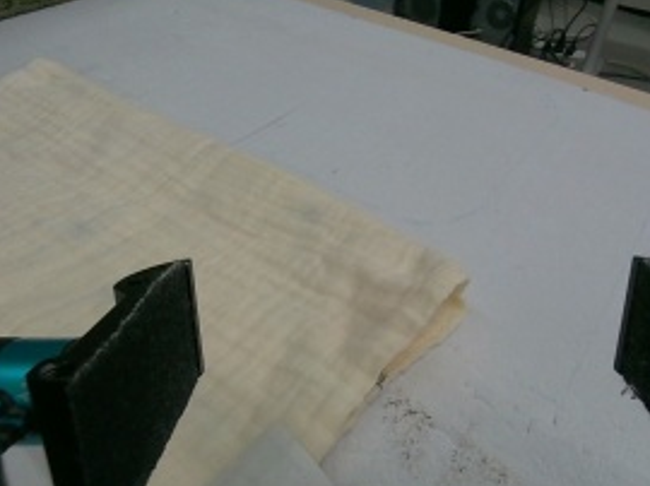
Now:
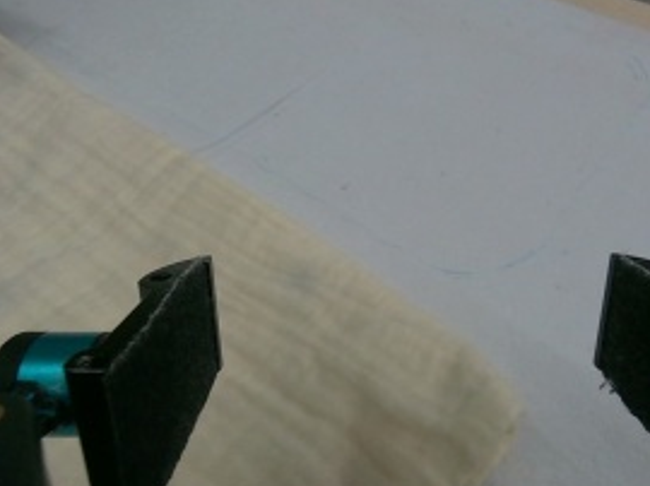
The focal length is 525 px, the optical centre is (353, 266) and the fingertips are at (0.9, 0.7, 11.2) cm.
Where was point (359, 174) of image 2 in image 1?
[347, 158]
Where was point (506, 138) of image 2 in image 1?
[453, 142]
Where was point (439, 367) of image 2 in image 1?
[410, 259]
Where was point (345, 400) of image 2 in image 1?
[346, 284]
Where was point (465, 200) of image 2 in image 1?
[425, 178]
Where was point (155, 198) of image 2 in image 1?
[195, 170]
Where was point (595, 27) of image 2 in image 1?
[518, 76]
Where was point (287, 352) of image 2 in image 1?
[302, 257]
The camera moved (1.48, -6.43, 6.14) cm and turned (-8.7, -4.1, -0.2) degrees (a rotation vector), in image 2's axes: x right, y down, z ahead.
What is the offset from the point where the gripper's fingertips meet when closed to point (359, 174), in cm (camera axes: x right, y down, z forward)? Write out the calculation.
In image 1: (347, 158)
Lens distortion: small
Corrected for the turn = (347, 158) rotated by (8.7, 4.1, 0.2) degrees = (386, 71)
Shift in y = 71 - 174 = -103 px
Pixels from centre = 71 - 266 = -195 px
Depth = (focal length * move down - pixels from centre * move ahead) / shift = (525 * (-6.43) - (-195) * 6.14) / (-103) = (-3375.75 - (-1197.3)) / (-103) = -2178.45 / (-103) = 21.1 cm
Right of the camera = (x - centre x) * depth / focal length = (359 - 353) * 21.1 / 525 = 0.2 cm
Down from the camera = (y - centre y) * depth / focal length = (174 - 266) * 21.1 / 525 = -3.7 cm
Offset = (right, down, depth) - fingertips = (0.2, -3.7, 21.1) - (0.9, 0.7, 11.2) = (-0.7, -4.4, 9.9) cm
Would closing now pinch that exact spot? no
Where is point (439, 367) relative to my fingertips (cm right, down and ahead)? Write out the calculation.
In image 1: (410, 259)
Lens distortion: small
Corrected for the turn = (410, 259) rotated by (8.7, 4.1, 0.2) degrees = (450, 178)
Shift in y = 178 - 367 = -189 px
Pixels from centre = 178 - 266 = -88 px
Depth = (focal length * move down - pixels from centre * move ahead) / shift = (525 * (-6.43) - (-88) * 6.14) / (-189) = (-3375.75 - (-540.32)) / (-189) = -2835.43 / (-189) = 15.0 cm
Right of the camera = (x - centre x) * depth / focal length = (439 - 353) * 15.0 / 525 = 2.5 cm
Down from the camera = (y - centre y) * depth / focal length = (367 - 266) * 15.0 / 525 = 2.9 cm
Offset = (right, down, depth) - fingertips = (2.5, 2.9, 15.0) - (0.9, 0.7, 11.2) = (1.6, 2.2, 3.8) cm
Would closing now pinch that exact spot? no
